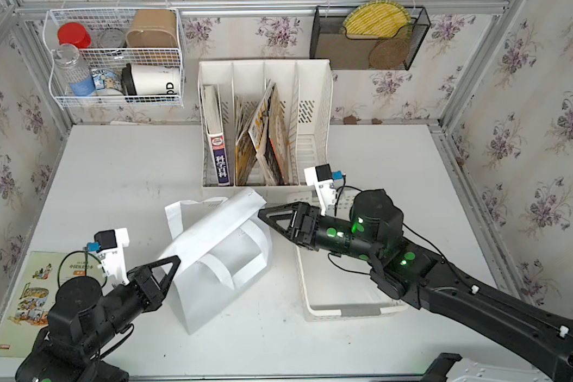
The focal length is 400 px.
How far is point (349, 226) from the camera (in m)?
0.639
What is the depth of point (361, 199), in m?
0.588
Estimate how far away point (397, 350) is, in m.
0.823
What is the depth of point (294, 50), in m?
1.085
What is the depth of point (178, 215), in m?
0.644
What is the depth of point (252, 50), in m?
1.087
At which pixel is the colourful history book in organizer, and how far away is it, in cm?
(277, 157), 96.3 cm
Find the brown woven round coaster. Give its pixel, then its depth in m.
(384, 54), 0.988 m
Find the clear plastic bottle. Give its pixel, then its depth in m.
(74, 74), 0.929 m
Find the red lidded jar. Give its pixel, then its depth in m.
(75, 33), 0.930 m
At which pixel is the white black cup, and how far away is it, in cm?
(139, 80), 95.1 cm
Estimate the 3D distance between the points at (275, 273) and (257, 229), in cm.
23.0
